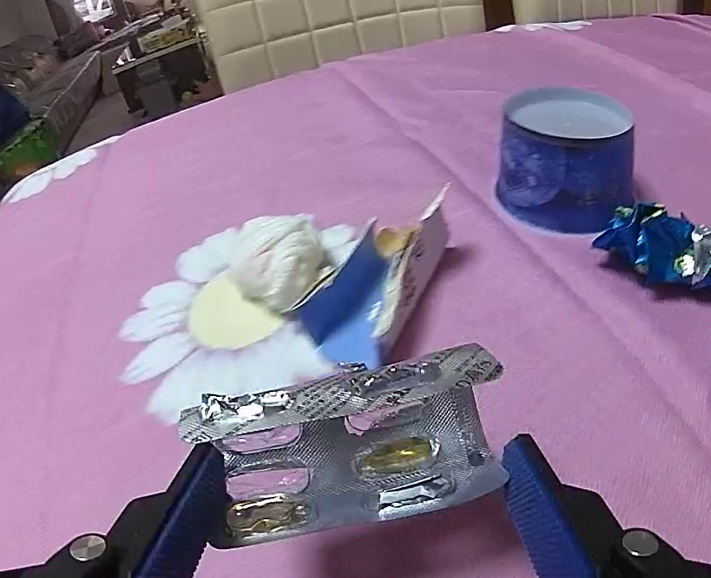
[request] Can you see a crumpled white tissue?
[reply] Yes.
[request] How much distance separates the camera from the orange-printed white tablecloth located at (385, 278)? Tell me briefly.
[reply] I can't tell, because I don't see any orange-printed white tablecloth.
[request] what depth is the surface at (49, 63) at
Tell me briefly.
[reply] The surface at (49, 63) sits about 3906 millimeters away.
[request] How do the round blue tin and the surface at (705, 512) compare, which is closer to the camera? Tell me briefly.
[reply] The surface at (705, 512) is closest.
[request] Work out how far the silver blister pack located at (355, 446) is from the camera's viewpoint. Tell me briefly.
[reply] The depth is 122 millimeters.
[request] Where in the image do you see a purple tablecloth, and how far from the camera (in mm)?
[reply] (529, 348), 195 millimeters
